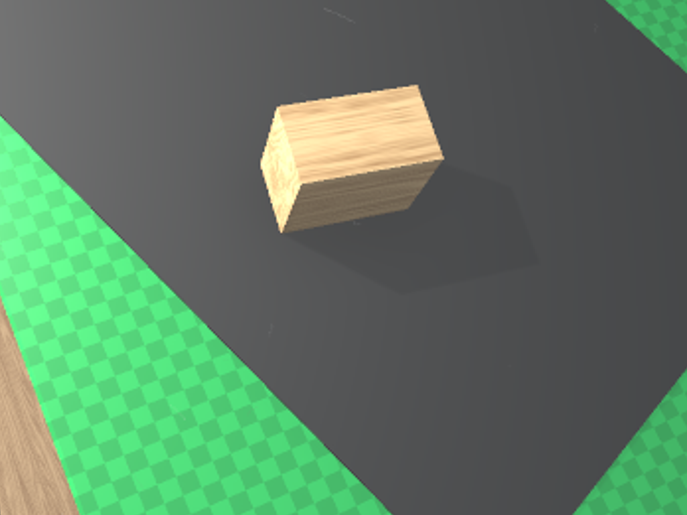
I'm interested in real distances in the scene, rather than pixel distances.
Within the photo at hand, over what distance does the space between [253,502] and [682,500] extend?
8.46 inches

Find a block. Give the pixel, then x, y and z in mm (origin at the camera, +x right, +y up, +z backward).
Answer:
[348,156], at (2, 45, -382)

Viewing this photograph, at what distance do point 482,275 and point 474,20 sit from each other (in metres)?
0.159

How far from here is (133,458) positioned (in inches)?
14.46

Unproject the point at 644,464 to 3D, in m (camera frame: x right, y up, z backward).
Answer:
(0.151, -0.104, -0.424)

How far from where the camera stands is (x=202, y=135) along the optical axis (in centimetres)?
43.2

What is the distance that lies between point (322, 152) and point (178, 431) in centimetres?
14.2

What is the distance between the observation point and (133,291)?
0.396 metres

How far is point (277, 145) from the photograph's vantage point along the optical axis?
0.396 metres

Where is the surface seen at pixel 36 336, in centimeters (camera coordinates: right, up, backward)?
(-14.1, -3.6, -37.7)

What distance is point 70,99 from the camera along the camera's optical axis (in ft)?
1.386

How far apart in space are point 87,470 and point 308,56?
24.7 centimetres

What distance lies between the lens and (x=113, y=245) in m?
0.402

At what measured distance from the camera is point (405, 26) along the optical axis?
48.8 centimetres

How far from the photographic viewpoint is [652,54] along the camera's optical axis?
522 millimetres
